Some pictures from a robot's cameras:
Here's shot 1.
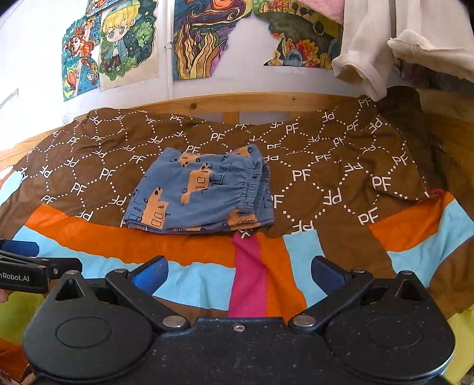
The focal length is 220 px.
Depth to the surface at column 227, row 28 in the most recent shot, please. 52.5 centimetres
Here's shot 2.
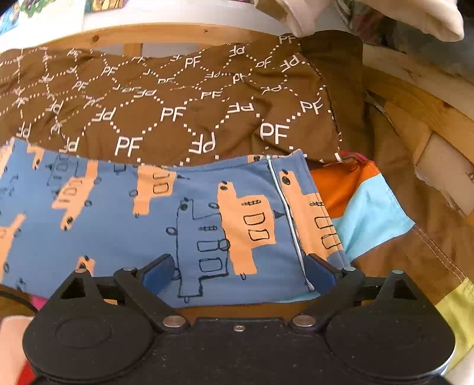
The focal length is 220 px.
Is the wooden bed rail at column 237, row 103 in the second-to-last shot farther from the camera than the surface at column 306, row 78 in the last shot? yep
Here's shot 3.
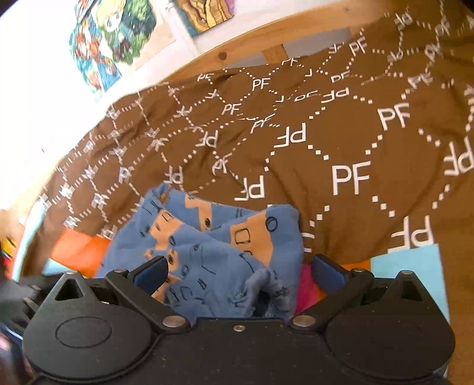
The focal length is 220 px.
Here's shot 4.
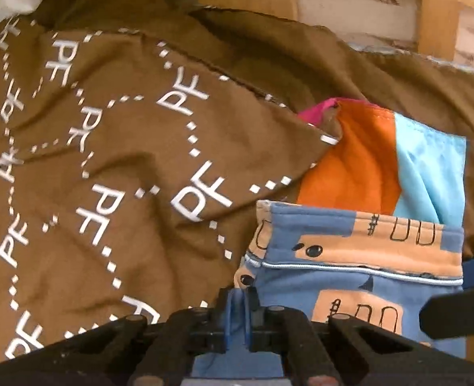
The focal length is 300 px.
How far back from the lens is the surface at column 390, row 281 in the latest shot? 11.6 centimetres
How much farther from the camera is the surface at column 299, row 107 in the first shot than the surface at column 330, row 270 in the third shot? 45.9 centimetres
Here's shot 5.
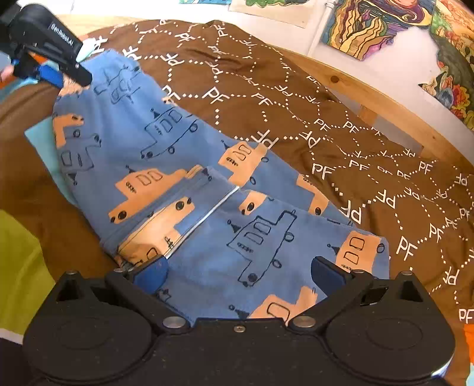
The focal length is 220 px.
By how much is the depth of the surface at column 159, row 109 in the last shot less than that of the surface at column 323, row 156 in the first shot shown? 16.3 centimetres
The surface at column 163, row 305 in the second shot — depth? 6.3 centimetres
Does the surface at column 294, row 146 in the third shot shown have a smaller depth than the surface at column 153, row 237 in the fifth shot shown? nope
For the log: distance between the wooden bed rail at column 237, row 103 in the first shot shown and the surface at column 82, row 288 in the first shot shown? 60.7 centimetres
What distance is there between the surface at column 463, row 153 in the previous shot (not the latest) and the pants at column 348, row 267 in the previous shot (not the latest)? 9.5 centimetres
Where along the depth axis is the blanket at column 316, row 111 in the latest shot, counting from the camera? 39.8 centimetres
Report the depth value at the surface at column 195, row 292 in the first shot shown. 22.1 centimetres
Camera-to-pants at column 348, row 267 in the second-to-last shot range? 11.9 centimetres
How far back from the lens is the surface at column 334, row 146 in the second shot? 21.1 centimetres
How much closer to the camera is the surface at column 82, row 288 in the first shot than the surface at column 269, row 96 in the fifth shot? 28.3 centimetres
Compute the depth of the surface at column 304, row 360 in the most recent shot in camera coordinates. 4.1 centimetres
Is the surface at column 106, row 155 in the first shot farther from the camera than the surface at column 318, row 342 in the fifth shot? yep
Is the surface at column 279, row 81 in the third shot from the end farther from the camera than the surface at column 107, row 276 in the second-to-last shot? yep
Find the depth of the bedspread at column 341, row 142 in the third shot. 17.0 centimetres
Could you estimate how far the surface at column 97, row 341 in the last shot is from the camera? 4.0 centimetres
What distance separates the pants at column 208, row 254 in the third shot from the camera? 15.1 centimetres
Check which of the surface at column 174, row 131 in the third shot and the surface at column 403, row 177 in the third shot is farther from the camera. the surface at column 174, row 131 in the third shot
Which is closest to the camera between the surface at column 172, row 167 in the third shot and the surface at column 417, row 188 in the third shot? the surface at column 417, row 188 in the third shot
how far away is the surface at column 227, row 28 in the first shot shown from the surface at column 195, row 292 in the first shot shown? 70.7 centimetres
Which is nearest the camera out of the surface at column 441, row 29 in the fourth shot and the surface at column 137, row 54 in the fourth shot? the surface at column 137, row 54 in the fourth shot
